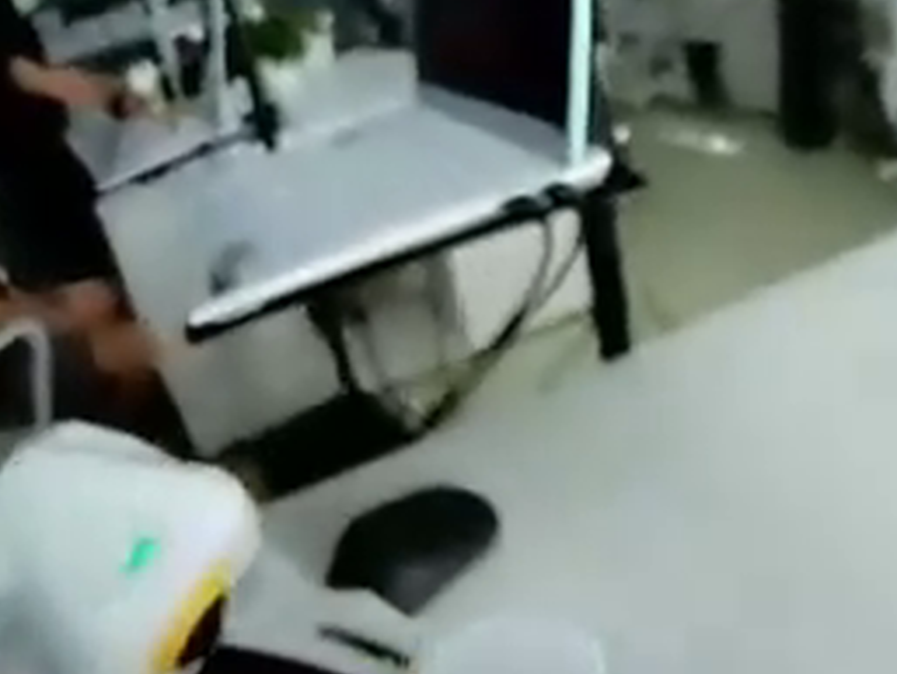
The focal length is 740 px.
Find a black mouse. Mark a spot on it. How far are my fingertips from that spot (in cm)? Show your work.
Where the fingertips would meet: at (558, 663), depth: about 12.8 cm
Black mouse: at (403, 550), depth: about 35.9 cm
Ahead = object depth - fingertip depth = 35.9 - 12.8 = 23.1 cm
Right of the fingertips: about -5.8 cm
Down from the fingertips: about 3.9 cm
Distance = sqrt(ahead^2 + right^2 + down^2) = sqrt(23.1^2 + (-5.8)^2 + 3.9^2) = 24.1 cm
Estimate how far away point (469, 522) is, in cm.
37.9
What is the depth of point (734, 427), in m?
0.432
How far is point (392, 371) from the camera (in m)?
1.995
